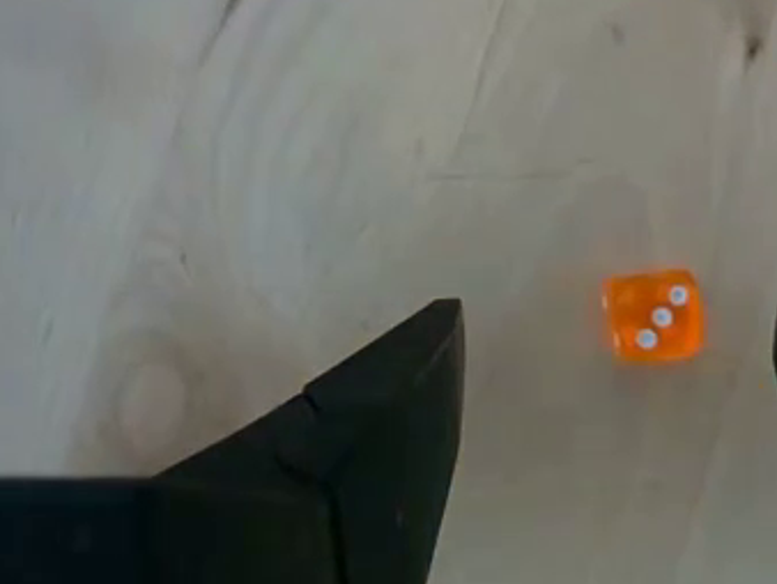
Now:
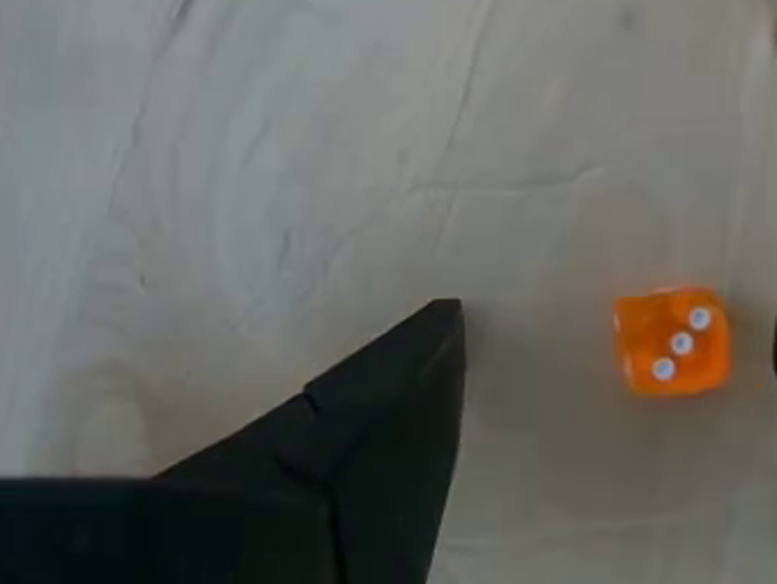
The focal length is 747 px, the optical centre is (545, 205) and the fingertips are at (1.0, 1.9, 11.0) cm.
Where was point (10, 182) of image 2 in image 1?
[63, 169]
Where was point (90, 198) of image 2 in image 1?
[136, 185]
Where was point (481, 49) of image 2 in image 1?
[489, 56]
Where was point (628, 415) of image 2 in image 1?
[614, 380]
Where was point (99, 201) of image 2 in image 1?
[144, 188]
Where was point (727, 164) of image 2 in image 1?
[705, 162]
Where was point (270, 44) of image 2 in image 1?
[301, 50]
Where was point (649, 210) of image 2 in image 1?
[635, 201]
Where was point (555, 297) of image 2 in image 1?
[551, 277]
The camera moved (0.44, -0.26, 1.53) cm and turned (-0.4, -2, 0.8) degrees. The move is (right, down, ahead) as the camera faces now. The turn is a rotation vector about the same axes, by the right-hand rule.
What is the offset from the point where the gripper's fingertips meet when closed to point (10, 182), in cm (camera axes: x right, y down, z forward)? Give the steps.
Same point in image 1: (63, 169)
Lens distortion: small
With the camera's turn undone = (63, 169) rotated by (0.4, 2, -0.8) degrees = (99, 171)
Shift in x = 99 - 10 = 89 px
Pixels from centre = 99 - 545 = -446 px
Depth = (focal length * move right - pixels from centre * move ahead) / shift = (747 * 0.44 - (-446) * 1.53) / 89 = (328.68 - (-682.38)) / 89 = 1011.06 / 89 = 11.4 cm
Right of the camera = (x - centre x) * depth / focal length = (10 - 545) * 11.4 / 747 = -8.2 cm
Down from the camera = (y - centre y) * depth / focal length = (182 - 205) * 11.4 / 747 = -0.4 cm
From the fingertips = (right, down, depth) - fingertips = (-8.2, -0.4, 11.4) - (1.0, 1.9, 11.0) = (-9.2, -2.3, 0.4) cm
If I closed now, would that point be between the fingertips? no
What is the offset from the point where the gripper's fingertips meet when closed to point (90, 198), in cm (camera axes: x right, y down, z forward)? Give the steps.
Same point in image 1: (136, 185)
Lens distortion: small
With the camera's turn undone = (136, 185) rotated by (0.4, 2, -0.8) degrees = (169, 186)
Shift in x = 169 - 90 = 79 px
Pixels from centre = 169 - 545 = -376 px
Depth = (focal length * move right - pixels from centre * move ahead) / shift = (747 * 0.44 - (-376) * 1.53) / 79 = (328.68 - (-575.28)) / 79 = 903.96 / 79 = 11.4 cm
Right of the camera = (x - centre x) * depth / focal length = (90 - 545) * 11.4 / 747 = -6.9 cm
Down from the camera = (y - centre y) * depth / focal length = (198 - 205) * 11.4 / 747 = -0.1 cm
From the fingertips = (right, down, depth) - fingertips = (-6.9, -0.1, 11.4) - (1.0, 1.9, 11.0) = (-7.9, -2.0, 0.4) cm
If I closed now, would that point be between the fingertips? no
